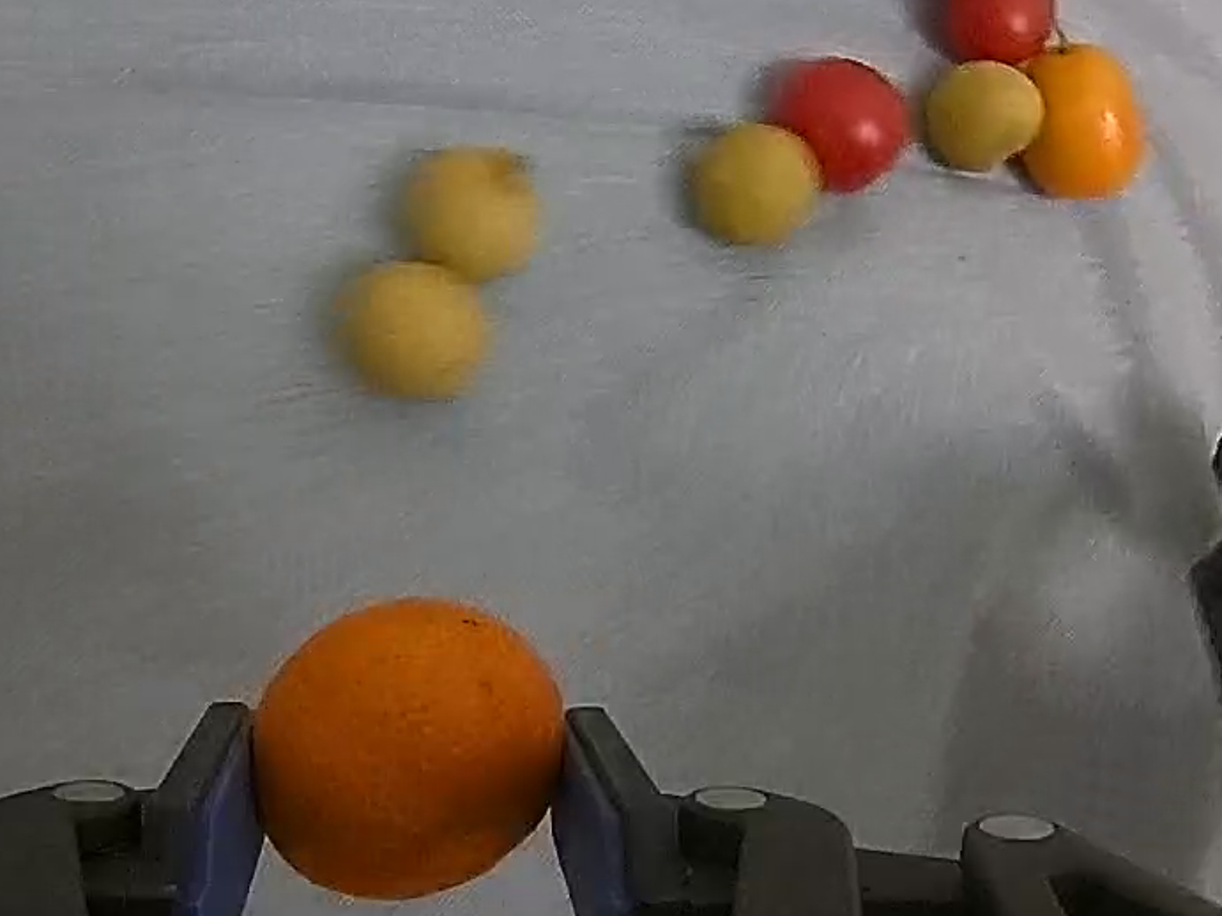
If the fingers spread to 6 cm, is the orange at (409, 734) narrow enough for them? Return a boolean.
true
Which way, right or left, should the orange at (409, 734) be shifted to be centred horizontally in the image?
right
